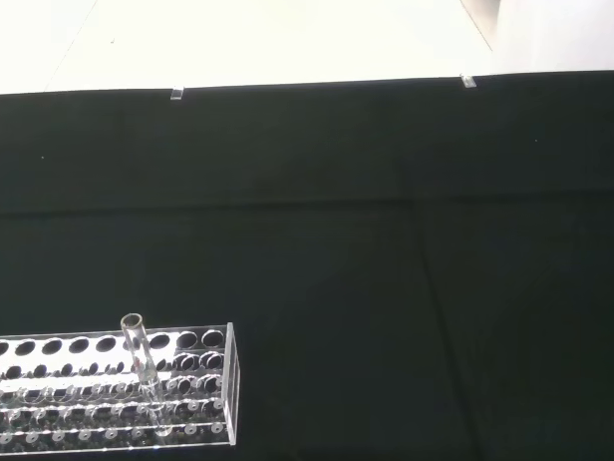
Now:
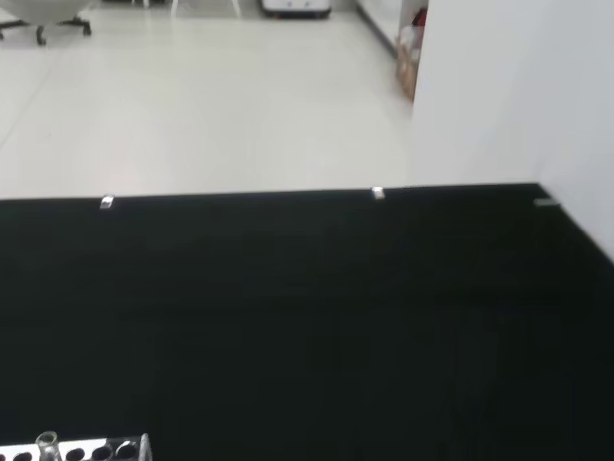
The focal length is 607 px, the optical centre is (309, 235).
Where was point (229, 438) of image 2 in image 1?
[315, 332]
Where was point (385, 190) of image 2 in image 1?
[475, 78]
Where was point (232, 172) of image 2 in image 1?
[300, 73]
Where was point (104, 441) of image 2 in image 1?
[189, 328]
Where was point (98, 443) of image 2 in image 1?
[183, 330]
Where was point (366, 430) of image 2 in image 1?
[461, 329]
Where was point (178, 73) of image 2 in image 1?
out of view
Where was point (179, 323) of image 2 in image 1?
[258, 217]
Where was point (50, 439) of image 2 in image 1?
[135, 321]
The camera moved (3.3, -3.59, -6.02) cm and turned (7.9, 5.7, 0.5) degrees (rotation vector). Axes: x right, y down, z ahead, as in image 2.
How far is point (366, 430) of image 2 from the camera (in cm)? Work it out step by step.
In image 1: (461, 329)
Lens distortion: small
Without the rotation = (461, 329) rotated by (-7.9, -5.7, -0.5) degrees = (403, 413)
Parallax in x = 403 − 366 = 37 px
Pixels from centre = 403 − 309 = 94 px
Depth = (focal length × move right − pixels from centre × move ahead) ÷ parallax = (607 × 3.3 − 94 × (-6.02)) ÷ 37 = (2003.1 − (-565.88)) ÷ 37 = 2568.98 ÷ 37 = 69.4 cm
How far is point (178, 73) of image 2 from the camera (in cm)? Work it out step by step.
In image 1: out of view, so can't triangulate
Depth ≈ 313.3 cm
